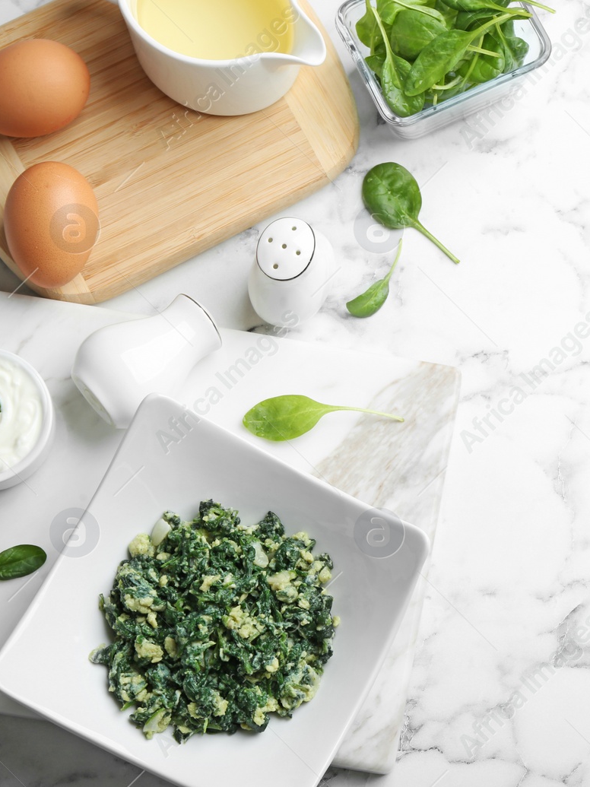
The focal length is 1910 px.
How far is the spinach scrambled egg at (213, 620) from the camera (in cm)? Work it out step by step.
Edge pixels: (104, 618), (339, 618)
Physical size ≈ 11.8 cm
Size in the image = 339 − 104 = 235 px
Depth = focal length × physical size / size in the image = 1910 × 11.8 / 235 = 95.9 cm
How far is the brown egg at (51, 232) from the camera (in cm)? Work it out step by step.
Edge pixels: (51, 161), (51, 288)
Physical size ≈ 6.5 cm
Size in the image = 288 − 161 = 127 px
Depth = focal length × physical size / size in the image = 1910 × 6.5 / 127 = 97.8 cm
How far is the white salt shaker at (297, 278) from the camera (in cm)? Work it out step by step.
Edge pixels: (290, 216), (290, 327)
Physical size ≈ 5.7 cm
Size in the image = 327 − 216 = 111 px
Depth = focal length × physical size / size in the image = 1910 × 5.7 / 111 = 98.1 cm
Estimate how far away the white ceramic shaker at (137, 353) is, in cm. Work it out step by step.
Edge pixels: (85, 398), (203, 308)
Physical size ≈ 7.6 cm
Size in the image = √((203 − 85)² + (398 − 308)²) = 148 px
Depth = focal length × physical size / size in the image = 1910 × 7.6 / 148 = 98.1 cm
